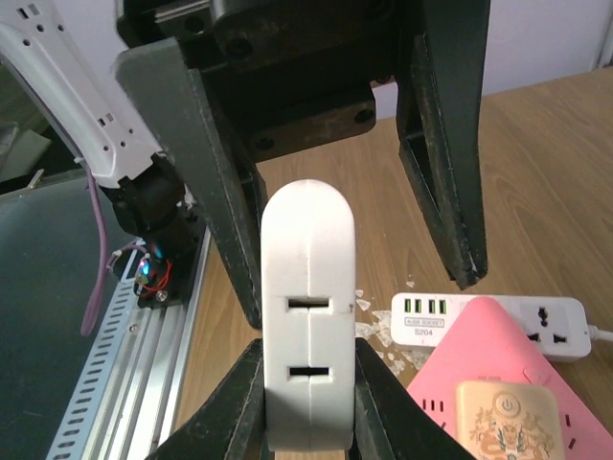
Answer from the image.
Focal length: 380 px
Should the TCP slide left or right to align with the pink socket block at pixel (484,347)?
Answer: Right.
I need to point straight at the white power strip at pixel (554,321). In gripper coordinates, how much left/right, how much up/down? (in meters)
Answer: 0.207 m to the right, 0.134 m down.
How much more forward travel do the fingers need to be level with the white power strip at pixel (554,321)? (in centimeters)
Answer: Around 17.5 cm.
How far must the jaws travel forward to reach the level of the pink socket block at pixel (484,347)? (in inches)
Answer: Around 5.9 in.
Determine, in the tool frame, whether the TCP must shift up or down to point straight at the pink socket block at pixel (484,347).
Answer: Down.
